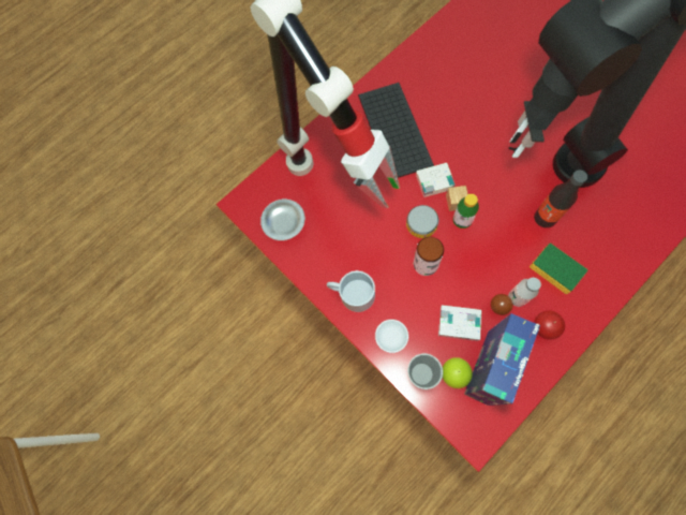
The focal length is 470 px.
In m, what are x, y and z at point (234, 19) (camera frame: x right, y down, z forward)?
(-0.551, -1.203, 2.364)

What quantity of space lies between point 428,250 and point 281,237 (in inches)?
16.03

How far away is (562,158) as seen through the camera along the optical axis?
4.149ft

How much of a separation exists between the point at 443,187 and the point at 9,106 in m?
2.242

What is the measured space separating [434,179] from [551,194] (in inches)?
11.89

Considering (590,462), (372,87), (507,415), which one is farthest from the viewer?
(590,462)

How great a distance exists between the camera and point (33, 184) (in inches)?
84.41

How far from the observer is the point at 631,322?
1.747m

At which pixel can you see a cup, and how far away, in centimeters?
[424,371], 114.5 centimeters

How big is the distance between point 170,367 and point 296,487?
66.0 cm

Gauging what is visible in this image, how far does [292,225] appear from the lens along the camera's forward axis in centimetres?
129.6

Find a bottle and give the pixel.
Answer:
(560, 201)

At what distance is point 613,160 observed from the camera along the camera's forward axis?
1180 mm

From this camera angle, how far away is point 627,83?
87.4 centimetres

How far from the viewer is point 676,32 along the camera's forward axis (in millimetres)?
738

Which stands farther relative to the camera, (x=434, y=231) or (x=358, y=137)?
(x=434, y=231)

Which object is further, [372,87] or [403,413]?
[403,413]

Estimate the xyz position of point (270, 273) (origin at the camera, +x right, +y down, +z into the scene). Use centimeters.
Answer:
(-29.7, 6.4, 191.9)

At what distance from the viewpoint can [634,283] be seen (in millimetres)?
1178

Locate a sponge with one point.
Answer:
(558, 268)
